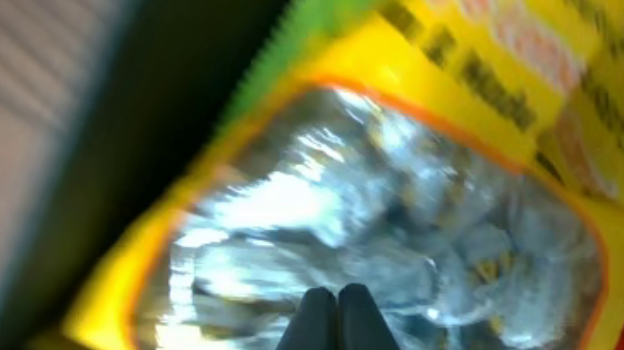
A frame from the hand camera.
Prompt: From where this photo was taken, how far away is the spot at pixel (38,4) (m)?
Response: 0.160 m

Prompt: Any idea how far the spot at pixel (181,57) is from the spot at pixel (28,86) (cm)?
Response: 5.4 cm

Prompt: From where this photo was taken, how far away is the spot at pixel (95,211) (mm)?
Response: 181 mm

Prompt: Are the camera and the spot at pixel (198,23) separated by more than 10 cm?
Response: yes

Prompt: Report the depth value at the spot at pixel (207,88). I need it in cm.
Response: 15.6 cm

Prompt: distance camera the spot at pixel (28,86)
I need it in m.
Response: 0.171 m

